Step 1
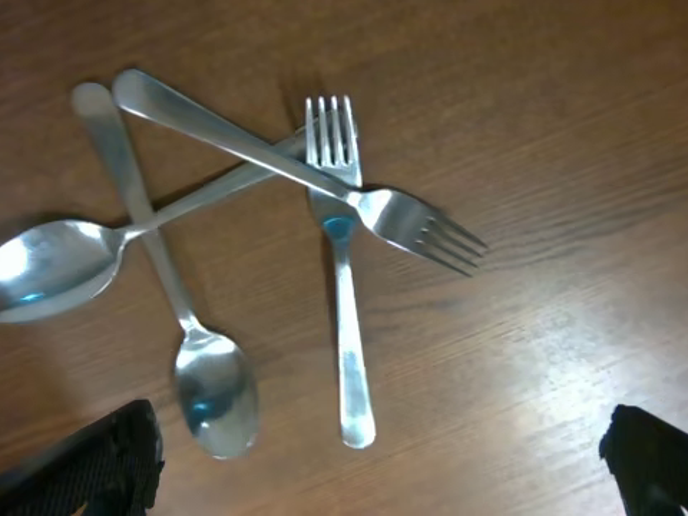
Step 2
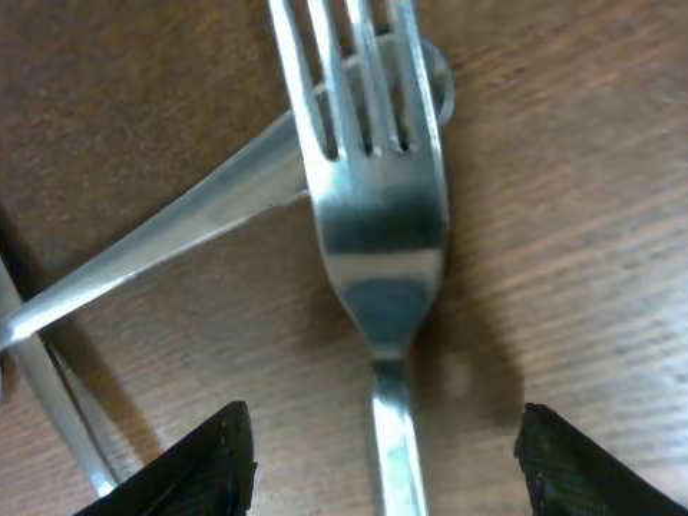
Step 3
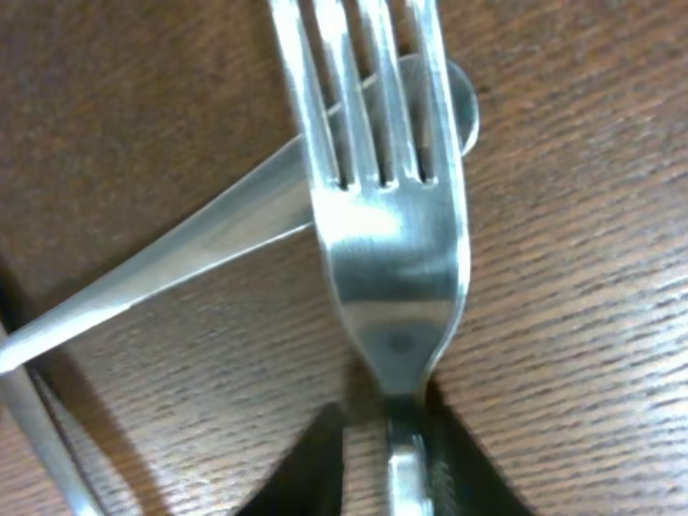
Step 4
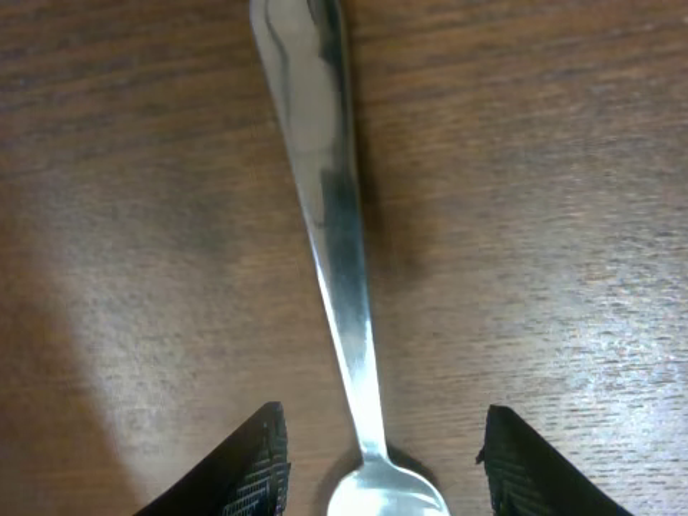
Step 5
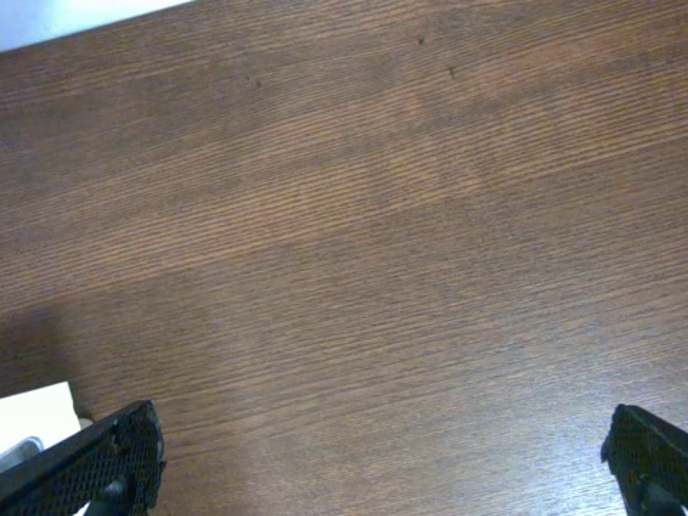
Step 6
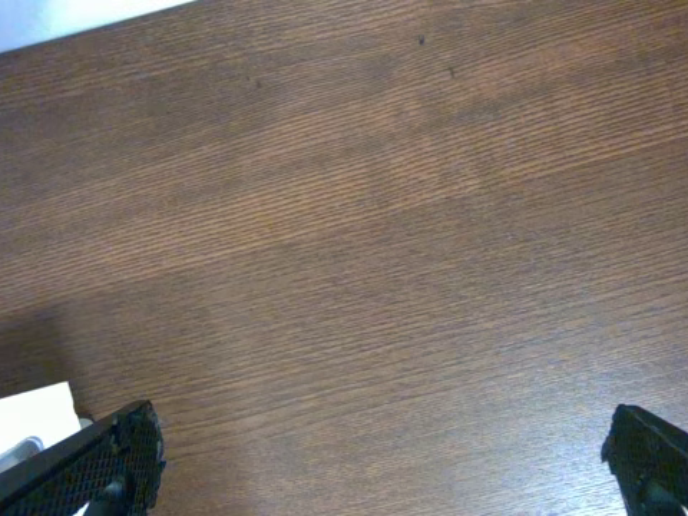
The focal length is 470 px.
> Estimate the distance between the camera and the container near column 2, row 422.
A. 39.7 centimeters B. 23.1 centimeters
B
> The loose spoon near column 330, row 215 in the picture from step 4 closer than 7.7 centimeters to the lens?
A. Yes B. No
B
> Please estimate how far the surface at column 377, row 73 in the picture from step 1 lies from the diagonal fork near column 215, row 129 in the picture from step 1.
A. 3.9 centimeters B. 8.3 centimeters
B
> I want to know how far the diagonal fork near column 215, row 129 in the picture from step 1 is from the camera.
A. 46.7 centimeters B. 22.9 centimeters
B
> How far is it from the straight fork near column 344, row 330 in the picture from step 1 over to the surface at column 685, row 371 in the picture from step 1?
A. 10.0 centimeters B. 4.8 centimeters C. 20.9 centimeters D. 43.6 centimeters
C
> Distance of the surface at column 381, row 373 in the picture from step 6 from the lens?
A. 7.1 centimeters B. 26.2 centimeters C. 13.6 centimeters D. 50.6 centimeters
B
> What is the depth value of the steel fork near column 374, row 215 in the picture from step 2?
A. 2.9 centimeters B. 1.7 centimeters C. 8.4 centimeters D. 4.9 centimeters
C
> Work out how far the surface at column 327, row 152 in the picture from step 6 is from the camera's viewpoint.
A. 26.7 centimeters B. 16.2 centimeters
A
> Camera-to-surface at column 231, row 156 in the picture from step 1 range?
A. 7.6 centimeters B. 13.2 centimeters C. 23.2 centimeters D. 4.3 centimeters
C
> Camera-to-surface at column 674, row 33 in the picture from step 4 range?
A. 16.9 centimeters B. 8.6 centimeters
B
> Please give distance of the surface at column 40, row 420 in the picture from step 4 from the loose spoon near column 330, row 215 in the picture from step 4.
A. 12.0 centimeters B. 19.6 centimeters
A
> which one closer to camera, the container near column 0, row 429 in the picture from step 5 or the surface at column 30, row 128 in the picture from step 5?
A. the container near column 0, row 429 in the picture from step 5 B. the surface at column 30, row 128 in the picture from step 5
A
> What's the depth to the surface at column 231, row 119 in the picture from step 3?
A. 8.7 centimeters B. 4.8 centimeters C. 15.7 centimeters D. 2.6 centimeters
A
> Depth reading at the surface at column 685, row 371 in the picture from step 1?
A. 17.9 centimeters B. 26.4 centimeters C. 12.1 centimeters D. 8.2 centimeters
B
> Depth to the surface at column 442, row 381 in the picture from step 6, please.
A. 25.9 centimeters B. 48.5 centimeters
A
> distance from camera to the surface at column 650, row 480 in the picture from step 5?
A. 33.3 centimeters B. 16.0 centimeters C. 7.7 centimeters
C
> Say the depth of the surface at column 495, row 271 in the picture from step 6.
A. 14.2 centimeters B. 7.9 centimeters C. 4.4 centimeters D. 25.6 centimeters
D
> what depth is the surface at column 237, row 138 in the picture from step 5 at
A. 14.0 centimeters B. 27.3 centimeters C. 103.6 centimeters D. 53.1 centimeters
B
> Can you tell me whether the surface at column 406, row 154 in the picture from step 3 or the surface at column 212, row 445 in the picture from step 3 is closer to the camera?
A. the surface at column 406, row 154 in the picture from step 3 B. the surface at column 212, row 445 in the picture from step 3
A
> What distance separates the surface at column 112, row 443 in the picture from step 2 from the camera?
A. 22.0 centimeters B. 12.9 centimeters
B
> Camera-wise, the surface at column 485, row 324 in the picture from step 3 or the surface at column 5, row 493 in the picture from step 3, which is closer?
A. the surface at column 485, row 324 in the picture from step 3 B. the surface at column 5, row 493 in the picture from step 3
A
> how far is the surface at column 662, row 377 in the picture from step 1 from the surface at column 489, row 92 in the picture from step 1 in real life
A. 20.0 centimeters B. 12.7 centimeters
A
